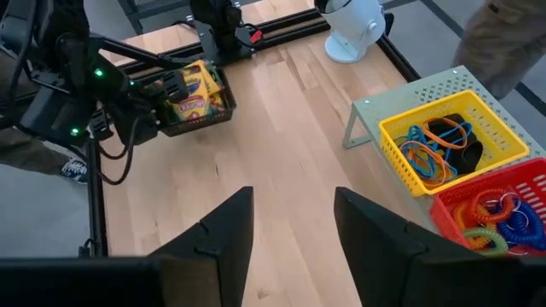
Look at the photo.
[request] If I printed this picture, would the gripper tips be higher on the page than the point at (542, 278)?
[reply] yes
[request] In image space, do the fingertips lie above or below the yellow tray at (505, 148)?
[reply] below
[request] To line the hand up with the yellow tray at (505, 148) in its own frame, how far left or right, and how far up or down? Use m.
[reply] right: 0.306 m / down: 0.071 m
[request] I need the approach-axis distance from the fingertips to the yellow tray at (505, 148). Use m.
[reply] approximately 0.255 m
